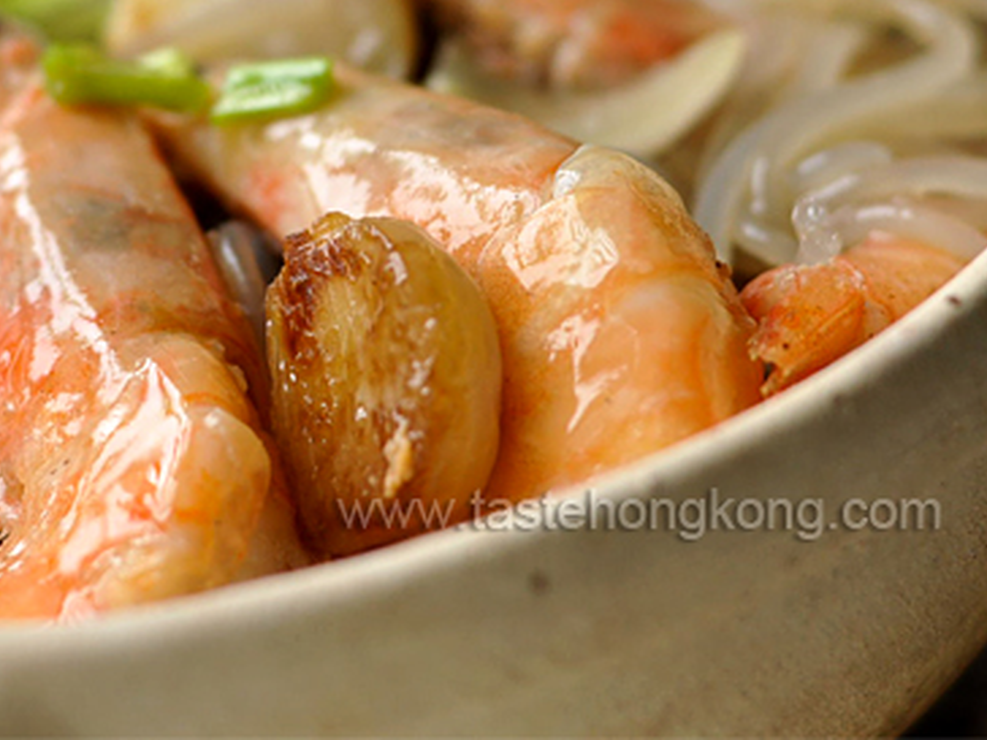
The shrimp tail @ (x=839, y=304) is how far from the camera? Use a full sentence.
The distance between the lens and the shrimp tail @ (x=839, y=304) is 20cm.
Which is nearer to us in this shot, the pink shrimp @ (x=85, y=348) or the scallion slice @ (x=123, y=79)? Use a full sentence.
Looking at the pink shrimp @ (x=85, y=348) and the scallion slice @ (x=123, y=79), the camera sits closer to the pink shrimp.
